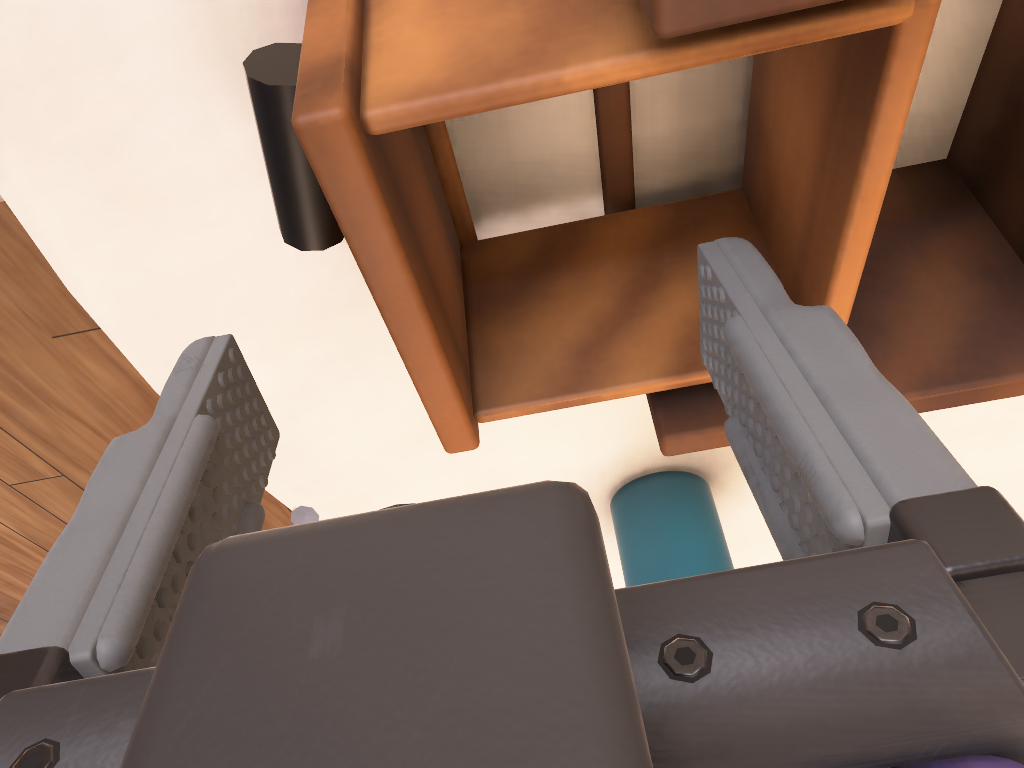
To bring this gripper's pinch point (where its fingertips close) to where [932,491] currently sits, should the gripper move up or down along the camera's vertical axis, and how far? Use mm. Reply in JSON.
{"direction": "down", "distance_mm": 21}

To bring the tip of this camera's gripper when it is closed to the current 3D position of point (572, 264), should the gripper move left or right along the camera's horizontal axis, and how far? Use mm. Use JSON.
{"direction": "right", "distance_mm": 26}

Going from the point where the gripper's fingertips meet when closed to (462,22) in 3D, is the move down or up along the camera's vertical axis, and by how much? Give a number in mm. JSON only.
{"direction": "up", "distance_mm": 57}

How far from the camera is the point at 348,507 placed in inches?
14.98

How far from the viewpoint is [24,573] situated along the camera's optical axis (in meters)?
2.008

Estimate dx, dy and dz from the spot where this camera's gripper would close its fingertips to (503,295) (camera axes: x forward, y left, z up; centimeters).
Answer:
(6.2, -0.5, 1.8)

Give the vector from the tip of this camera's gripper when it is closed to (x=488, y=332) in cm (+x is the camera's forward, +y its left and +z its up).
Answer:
(5.5, -0.1, 0.6)

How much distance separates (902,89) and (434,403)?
0.116 meters

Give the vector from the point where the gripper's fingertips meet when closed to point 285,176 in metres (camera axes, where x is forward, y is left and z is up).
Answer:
(-0.002, 0.039, 0.035)

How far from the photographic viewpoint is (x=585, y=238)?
8.98 inches

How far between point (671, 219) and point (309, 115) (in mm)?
134

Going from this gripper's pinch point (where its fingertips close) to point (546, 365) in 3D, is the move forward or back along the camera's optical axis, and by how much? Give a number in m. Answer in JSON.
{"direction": "forward", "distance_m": 0.044}

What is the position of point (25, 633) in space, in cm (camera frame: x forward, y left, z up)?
(9.5, 6.2, -3.2)

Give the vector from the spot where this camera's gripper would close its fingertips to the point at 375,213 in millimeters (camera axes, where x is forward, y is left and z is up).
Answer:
(-23, 17, 22)

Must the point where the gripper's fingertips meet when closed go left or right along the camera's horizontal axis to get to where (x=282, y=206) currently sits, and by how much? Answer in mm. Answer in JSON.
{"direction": "left", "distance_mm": 42}

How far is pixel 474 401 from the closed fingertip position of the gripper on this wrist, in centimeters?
4.4

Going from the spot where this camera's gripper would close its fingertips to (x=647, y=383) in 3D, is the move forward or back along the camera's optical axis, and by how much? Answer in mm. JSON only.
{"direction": "forward", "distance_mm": 35}

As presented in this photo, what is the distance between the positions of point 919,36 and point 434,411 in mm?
124

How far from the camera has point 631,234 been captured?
226 mm

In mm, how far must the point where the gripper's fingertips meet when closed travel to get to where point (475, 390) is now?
45
